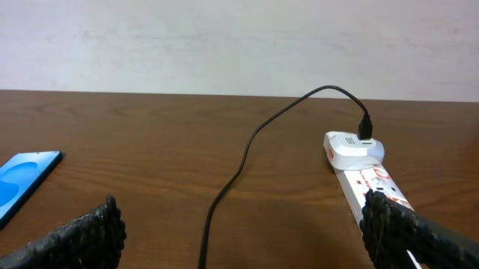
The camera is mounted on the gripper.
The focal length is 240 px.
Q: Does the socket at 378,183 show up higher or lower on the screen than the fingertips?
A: Higher.
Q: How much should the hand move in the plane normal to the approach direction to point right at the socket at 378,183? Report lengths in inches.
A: Right: 6.9in, down: 4.4in.
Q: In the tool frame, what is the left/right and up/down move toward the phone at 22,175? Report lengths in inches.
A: Left: 12.2in, down: 5.0in.
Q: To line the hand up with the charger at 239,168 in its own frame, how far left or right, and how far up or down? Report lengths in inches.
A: Right: 0.1in, down: 5.1in.
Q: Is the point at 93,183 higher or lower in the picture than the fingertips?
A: Higher.
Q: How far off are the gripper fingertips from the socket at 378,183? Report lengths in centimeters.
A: 27.4cm.
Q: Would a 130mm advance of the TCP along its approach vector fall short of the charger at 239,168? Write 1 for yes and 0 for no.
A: 1
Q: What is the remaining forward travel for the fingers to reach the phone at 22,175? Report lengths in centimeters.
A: 21.5cm.
